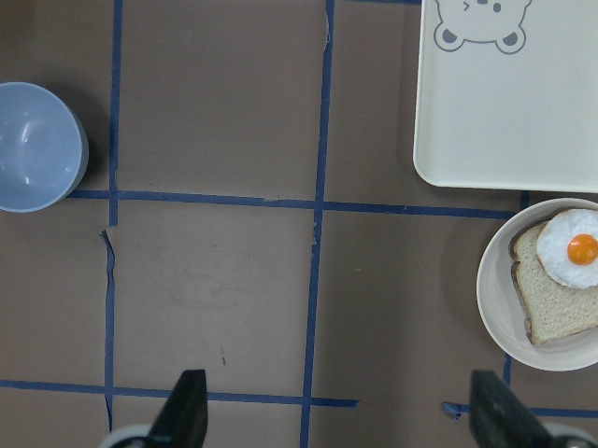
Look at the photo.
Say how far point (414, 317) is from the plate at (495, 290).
~0.099 m
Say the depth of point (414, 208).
~0.508 m
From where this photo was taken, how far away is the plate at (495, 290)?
~0.507 m
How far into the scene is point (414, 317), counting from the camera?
~0.517 m
